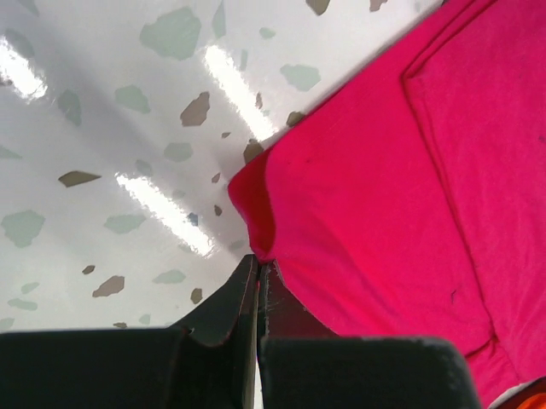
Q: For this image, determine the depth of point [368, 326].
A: ~12.4 inches
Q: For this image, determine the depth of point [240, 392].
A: ~2.6 inches
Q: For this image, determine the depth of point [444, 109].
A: ~9.1 inches
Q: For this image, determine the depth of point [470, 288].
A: ~14.4 inches
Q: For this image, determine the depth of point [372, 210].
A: ~10.0 inches
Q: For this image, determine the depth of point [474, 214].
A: ~11.9 inches
